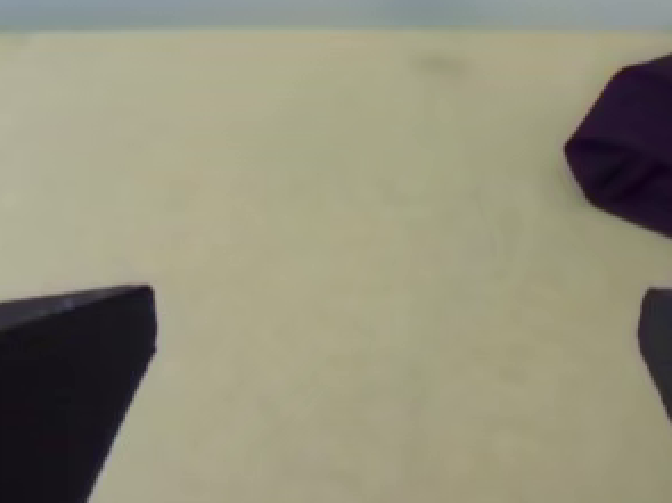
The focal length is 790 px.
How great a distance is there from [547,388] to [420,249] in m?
0.09

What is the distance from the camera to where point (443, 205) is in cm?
37.7

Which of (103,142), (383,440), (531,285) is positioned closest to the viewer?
(383,440)

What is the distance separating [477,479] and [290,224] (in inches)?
6.17

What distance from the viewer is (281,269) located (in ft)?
1.17

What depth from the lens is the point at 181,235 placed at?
0.38 m

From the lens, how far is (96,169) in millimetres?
415

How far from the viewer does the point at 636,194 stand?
35.5cm

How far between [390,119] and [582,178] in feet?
0.38

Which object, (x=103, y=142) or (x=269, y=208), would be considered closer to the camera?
(x=269, y=208)

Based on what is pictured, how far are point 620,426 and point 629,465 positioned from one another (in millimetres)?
18

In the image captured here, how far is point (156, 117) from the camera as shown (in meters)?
0.44

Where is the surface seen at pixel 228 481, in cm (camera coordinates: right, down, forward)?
(-4.1, 8.8, 28.6)

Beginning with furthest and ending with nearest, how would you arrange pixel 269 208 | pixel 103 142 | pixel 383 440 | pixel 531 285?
1. pixel 103 142
2. pixel 269 208
3. pixel 531 285
4. pixel 383 440

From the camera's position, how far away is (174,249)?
0.37 meters

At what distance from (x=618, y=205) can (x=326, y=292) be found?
5.69 inches

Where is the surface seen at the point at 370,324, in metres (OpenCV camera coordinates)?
(0.014, 0.031, 0.332)

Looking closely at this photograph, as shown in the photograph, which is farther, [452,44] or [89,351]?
[452,44]

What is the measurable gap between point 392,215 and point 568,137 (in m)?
0.11

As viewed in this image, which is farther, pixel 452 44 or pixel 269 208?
pixel 452 44

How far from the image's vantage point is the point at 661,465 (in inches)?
10.66

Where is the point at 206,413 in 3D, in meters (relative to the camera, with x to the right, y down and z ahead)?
(-0.052, 0.066, 0.308)

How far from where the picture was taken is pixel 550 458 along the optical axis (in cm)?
28.1
